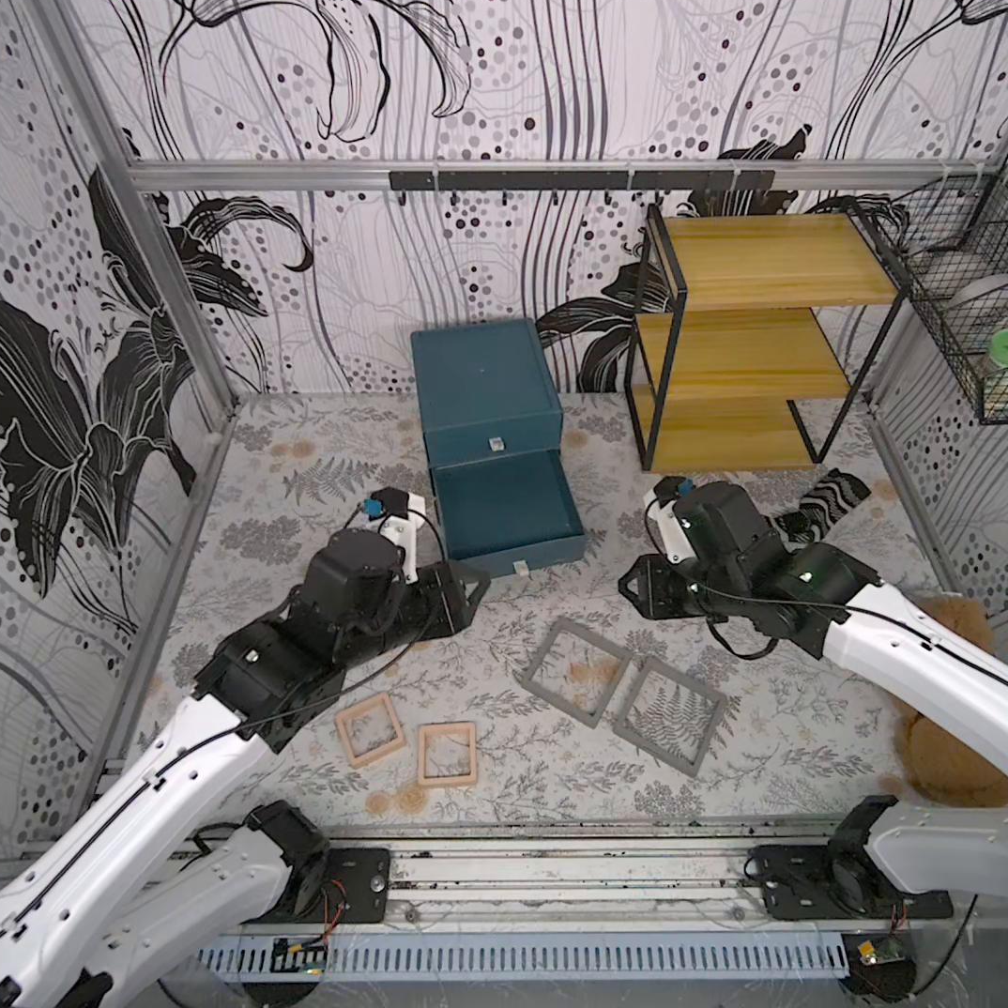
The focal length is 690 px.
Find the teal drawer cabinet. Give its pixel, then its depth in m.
(465, 374), 0.966 m
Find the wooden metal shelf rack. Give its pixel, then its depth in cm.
(728, 332), 107.5 cm
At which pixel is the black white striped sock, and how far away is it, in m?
(834, 491), 1.071 m
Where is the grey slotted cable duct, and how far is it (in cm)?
(733, 956), 71.1 cm
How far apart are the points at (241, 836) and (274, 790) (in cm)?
19.7
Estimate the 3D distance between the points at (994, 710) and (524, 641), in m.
0.583
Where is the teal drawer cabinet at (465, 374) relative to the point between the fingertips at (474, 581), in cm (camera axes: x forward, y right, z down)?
24.1, -2.8, -24.9
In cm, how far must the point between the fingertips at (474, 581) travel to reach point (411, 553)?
10.8
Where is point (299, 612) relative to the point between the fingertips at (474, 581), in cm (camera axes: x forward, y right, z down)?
-18.9, -12.4, -0.9
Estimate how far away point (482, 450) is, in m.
0.916
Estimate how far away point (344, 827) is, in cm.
80.8
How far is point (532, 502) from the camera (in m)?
0.998
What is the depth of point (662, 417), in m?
1.010
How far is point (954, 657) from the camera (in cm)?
47.8
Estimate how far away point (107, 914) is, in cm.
43.5
